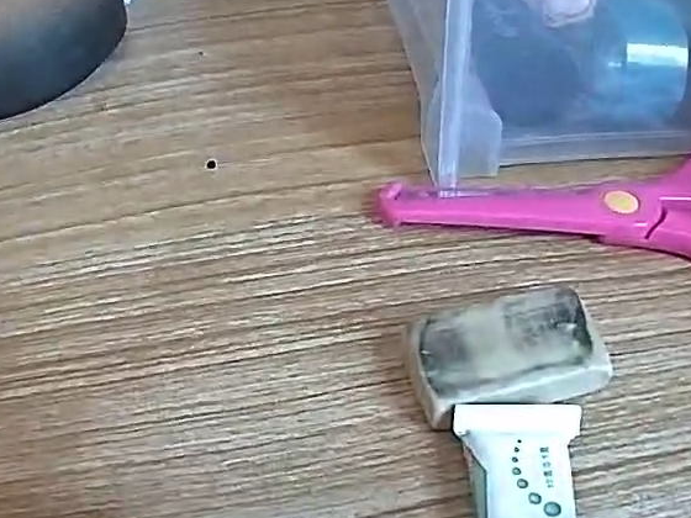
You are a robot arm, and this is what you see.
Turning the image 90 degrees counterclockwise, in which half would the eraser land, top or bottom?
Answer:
Top.
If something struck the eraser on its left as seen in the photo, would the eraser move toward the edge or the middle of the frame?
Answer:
The edge.
